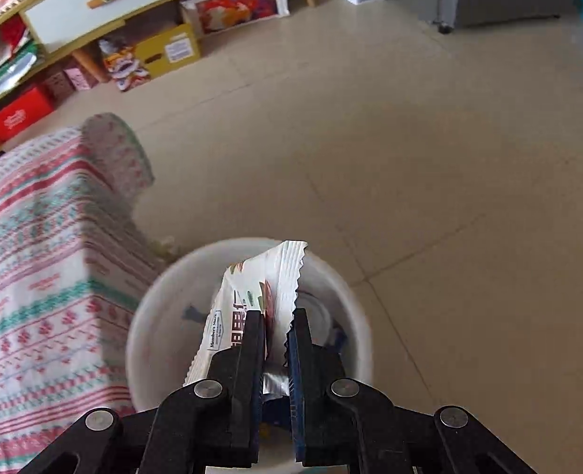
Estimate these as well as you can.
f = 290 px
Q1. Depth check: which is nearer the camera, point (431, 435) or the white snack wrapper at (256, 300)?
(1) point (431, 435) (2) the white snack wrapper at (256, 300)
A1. (1)

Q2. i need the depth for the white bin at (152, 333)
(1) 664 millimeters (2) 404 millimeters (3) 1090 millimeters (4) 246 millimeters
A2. (4)

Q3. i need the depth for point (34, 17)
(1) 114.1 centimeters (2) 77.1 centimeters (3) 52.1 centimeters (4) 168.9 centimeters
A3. (3)

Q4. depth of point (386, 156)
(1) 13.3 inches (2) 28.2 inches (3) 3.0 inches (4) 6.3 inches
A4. (2)

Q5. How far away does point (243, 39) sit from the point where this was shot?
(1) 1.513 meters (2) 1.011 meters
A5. (2)

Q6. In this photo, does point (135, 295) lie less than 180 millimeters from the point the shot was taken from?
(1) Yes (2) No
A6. (2)

